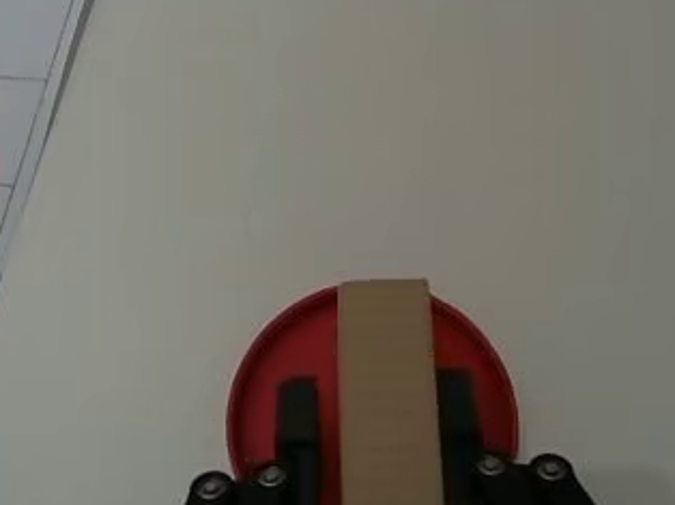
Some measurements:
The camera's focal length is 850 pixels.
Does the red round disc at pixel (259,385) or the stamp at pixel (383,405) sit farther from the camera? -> It's the red round disc.
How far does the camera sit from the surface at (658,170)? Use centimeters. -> Approximately 21.6 centimeters.
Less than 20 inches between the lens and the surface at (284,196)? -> yep
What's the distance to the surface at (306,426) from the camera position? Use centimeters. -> Maybe 15.8 centimeters.
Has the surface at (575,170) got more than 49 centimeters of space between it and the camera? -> nope
